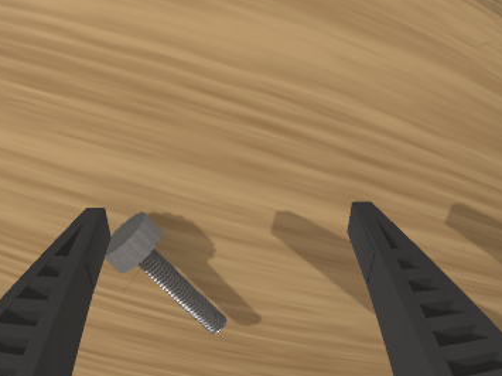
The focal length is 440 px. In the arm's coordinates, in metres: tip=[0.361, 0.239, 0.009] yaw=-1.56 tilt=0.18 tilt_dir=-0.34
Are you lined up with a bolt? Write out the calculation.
Bolt: at (137, 248)
Where the gripper would land: (218, 159)
Gap right in the picture ~ -0.031 m
Gap up in the picture ~ -0.026 m
Picture right, in the arm's axes = (cos(yaw), sin(yaw)) = (cos(-1.56), sin(-1.56)) = (0.011, -1.000)
Picture up, in the arm's axes = (-sin(yaw), cos(yaw)) = (1.000, 0.011)
Move = gap right * picture right + gap up * picture up = -0.031 * (0.011, -1.000) + (-0.026) * (1.000, 0.011) = (-0.026, 0.031) m
Goal = tip + move = (0.361, 0.239) + (-0.026, 0.031) = (0.335, 0.270) m
Length of the move = sqrt((-0.026)**2 + 0.031**2) = 0.040 m
Lined up (within 0.02 m)? 0.040 >= 0.02, so no
